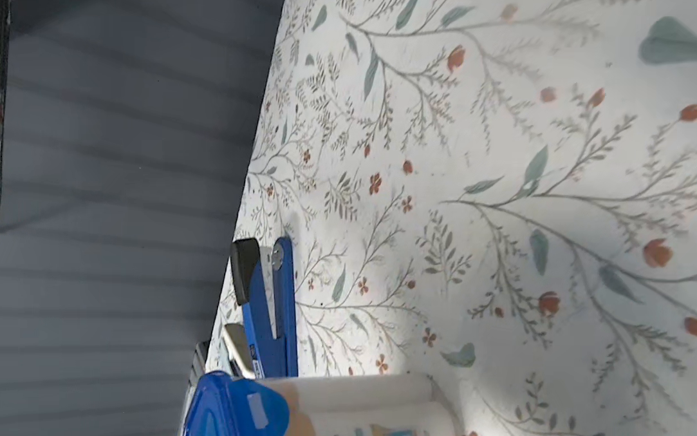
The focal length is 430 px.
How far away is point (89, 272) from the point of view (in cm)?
61.0

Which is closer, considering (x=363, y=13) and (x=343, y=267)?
(x=343, y=267)

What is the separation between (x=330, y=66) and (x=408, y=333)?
0.269m

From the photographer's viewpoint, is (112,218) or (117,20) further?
(112,218)

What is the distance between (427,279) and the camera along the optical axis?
11.89 inches

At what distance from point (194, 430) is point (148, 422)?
2.019ft

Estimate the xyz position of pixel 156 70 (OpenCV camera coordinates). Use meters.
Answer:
(-0.244, -0.171, 0.577)

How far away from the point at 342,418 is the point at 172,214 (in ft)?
1.658

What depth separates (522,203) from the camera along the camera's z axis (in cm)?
24.9

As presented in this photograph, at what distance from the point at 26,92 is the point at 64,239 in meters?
0.174

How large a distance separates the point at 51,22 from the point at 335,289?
16.96 inches

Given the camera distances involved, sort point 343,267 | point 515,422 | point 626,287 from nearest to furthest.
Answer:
1. point 626,287
2. point 515,422
3. point 343,267

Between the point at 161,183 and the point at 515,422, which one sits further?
the point at 161,183

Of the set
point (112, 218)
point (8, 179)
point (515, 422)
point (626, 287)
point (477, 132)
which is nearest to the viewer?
point (626, 287)

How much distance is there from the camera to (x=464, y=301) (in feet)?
0.893

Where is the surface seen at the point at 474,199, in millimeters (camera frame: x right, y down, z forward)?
(80, -10, 278)

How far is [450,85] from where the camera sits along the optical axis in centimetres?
31.0

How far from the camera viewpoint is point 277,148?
0.539m

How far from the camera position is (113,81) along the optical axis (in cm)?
55.7

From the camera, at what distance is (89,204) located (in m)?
0.584

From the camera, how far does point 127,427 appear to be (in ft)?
2.341

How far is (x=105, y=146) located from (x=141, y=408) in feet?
1.369

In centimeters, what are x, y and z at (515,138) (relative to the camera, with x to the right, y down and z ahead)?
(9.7, -4.2, 26.0)
